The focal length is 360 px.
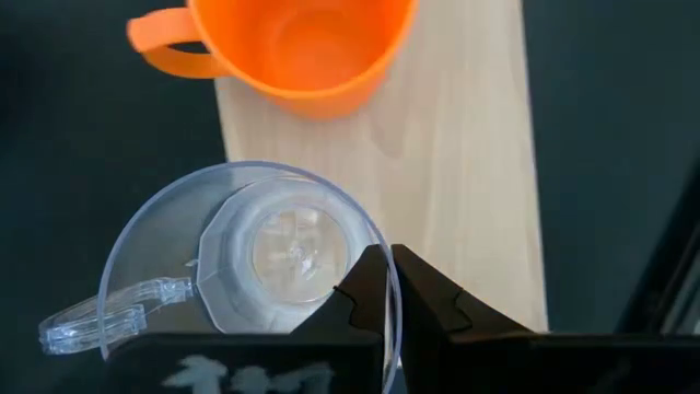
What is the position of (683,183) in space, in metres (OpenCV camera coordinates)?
(0.241, -0.012, 0.253)

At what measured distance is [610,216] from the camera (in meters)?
0.252

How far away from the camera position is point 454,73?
226 millimetres

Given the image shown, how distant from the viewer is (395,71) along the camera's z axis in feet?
0.740

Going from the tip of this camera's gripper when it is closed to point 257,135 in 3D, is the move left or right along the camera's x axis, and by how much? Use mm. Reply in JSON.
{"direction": "left", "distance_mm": 71}

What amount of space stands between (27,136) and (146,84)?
0.091m

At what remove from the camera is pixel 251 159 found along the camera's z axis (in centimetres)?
22.9

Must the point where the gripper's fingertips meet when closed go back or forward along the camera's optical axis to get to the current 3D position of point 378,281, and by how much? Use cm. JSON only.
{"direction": "back", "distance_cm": 3.1}

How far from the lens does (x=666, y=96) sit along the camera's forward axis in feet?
0.804

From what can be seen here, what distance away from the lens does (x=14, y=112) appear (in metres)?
0.244

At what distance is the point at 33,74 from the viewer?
0.796 feet

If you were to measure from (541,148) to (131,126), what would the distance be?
0.289 meters

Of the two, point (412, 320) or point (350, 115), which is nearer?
point (412, 320)

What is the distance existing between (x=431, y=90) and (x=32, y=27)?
27.5 centimetres

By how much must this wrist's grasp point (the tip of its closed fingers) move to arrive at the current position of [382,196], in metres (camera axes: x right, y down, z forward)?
(0.010, -0.020, 0.124)

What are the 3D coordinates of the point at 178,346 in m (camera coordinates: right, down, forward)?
(-0.017, 0.015, 0.035)

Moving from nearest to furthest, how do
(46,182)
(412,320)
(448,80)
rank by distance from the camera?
(412,320), (448,80), (46,182)

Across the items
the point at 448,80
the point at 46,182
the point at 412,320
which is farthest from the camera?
the point at 46,182

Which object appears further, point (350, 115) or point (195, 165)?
point (195, 165)

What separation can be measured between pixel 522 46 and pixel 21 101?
34.3cm

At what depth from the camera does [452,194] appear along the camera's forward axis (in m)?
0.234

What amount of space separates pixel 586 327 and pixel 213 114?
1.032ft

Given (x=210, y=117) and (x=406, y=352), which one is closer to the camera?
(x=406, y=352)

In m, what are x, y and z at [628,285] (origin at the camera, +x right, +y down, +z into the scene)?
(0.207, 0.064, 0.260)

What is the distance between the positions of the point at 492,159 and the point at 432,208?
51 millimetres

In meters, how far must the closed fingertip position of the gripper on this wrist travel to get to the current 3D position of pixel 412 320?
0.033

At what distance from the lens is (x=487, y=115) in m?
0.229
